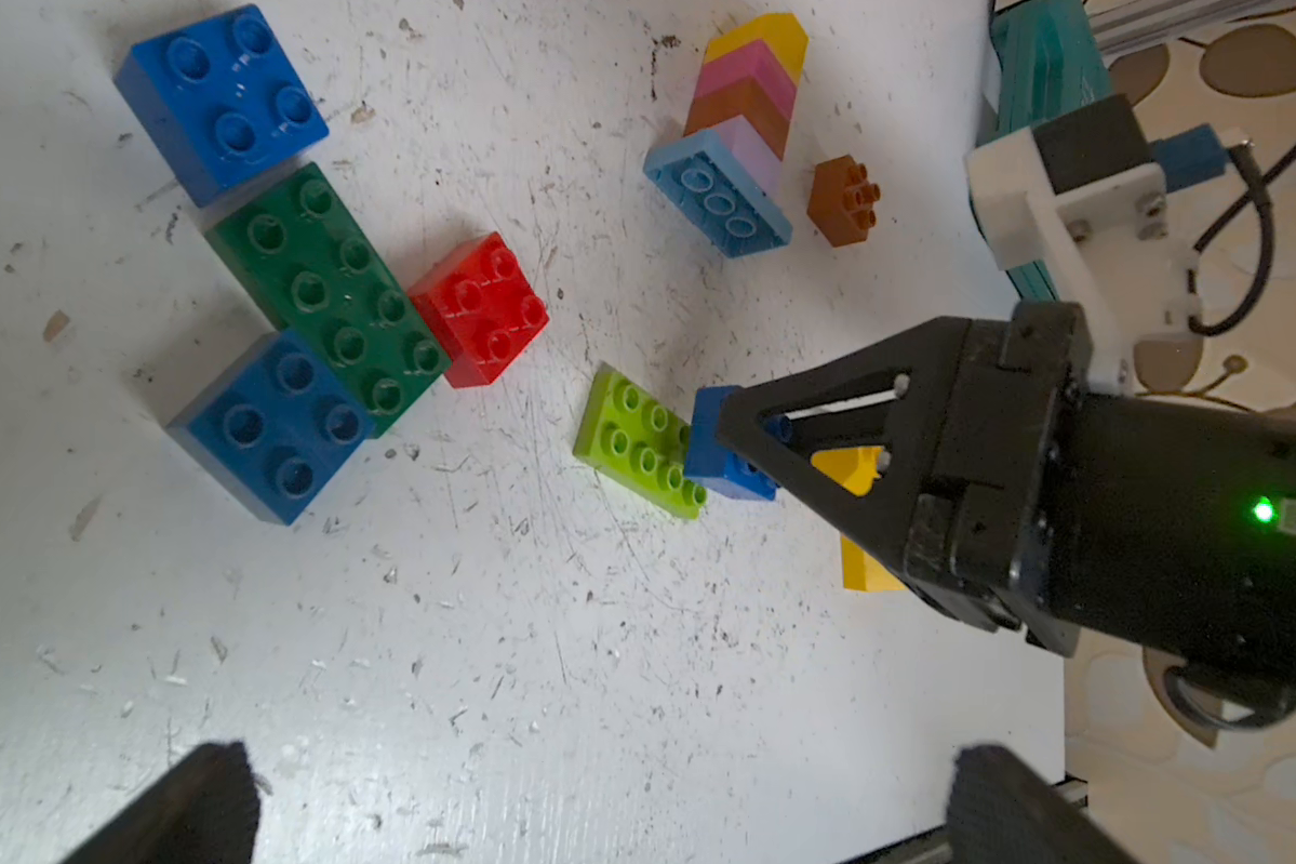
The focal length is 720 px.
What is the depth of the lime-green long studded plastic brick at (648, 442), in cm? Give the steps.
Real size ≈ 3.2 cm
Edge pixels: (623, 485), (668, 410)
Apparent size = √((668 − 623)² + (485 − 410)²) = 87 px
Distance from the camera = focal length × real size ÷ apparent size = 720 × 3.2 ÷ 87 = 26.5 cm
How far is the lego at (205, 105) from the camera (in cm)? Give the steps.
Real size ≈ 3.5 cm
Edge pixels: (151, 137), (286, 59)
Apparent size = √((286 − 151)² + (137 − 59)²) = 156 px
Distance from the camera = focal length × real size ÷ apparent size = 720 × 3.5 ÷ 156 = 16.2 cm
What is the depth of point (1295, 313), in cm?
64.4
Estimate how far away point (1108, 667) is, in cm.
67.2
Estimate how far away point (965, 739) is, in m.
0.47
